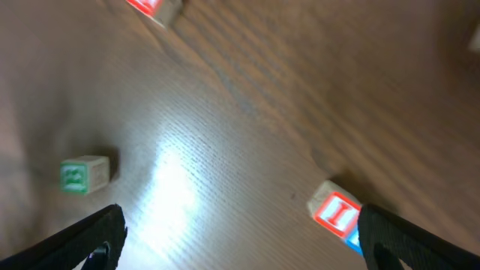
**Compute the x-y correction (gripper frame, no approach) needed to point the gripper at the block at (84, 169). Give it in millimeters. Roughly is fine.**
144 mm to the left; 53 mm down

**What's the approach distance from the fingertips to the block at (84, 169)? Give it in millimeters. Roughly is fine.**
about 118 mm

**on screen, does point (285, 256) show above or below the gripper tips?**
below

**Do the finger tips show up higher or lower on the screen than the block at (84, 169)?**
lower

